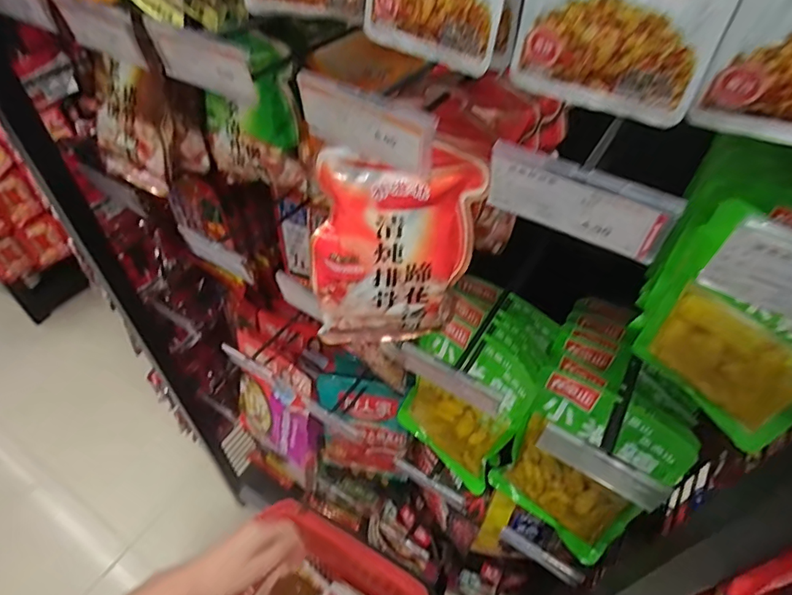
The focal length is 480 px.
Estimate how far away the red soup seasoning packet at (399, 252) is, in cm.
42.5
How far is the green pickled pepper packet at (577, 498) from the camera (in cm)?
53.3
